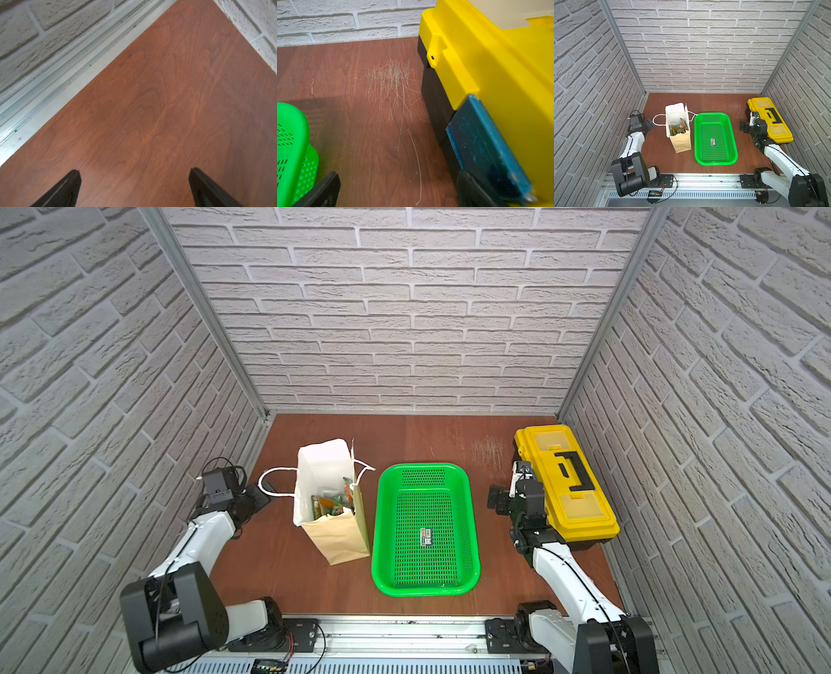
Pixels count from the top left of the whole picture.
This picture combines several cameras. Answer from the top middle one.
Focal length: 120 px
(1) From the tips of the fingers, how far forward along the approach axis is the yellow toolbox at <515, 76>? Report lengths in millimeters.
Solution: approximately 13 millimeters
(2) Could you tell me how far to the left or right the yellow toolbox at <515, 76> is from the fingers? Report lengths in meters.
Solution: right: 0.068 meters
